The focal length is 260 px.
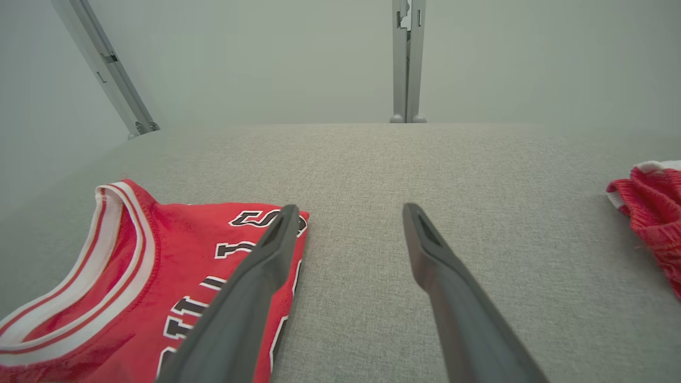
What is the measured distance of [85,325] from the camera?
7.31 inches

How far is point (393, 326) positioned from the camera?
0.630ft

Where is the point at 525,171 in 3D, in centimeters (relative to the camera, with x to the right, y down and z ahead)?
(21.6, -2.3, 30.3)

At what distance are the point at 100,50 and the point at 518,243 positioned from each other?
1258mm

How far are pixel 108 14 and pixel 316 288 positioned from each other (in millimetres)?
1142

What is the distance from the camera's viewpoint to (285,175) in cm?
35.1

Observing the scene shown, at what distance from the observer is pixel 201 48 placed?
0.812 m

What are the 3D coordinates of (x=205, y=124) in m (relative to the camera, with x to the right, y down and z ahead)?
(-0.518, -0.258, 1.005)

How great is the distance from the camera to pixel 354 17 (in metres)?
0.664

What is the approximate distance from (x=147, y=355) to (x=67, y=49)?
3.352 ft

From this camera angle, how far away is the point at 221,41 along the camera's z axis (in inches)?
30.86

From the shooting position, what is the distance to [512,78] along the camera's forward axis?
65.1 centimetres

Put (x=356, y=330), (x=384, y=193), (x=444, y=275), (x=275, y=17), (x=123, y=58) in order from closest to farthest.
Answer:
(x=444, y=275), (x=356, y=330), (x=384, y=193), (x=275, y=17), (x=123, y=58)

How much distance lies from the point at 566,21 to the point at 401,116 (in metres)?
0.425

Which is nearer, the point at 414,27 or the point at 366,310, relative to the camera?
the point at 366,310

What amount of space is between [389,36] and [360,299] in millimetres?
681

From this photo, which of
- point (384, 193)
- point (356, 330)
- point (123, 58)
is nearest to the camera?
point (356, 330)

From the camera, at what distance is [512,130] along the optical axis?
0.393 metres

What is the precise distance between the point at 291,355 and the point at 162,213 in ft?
0.605

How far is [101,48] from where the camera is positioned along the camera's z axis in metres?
0.852

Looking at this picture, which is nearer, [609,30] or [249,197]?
[249,197]

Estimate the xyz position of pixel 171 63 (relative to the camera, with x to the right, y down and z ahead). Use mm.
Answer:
(-574, -434, 872)
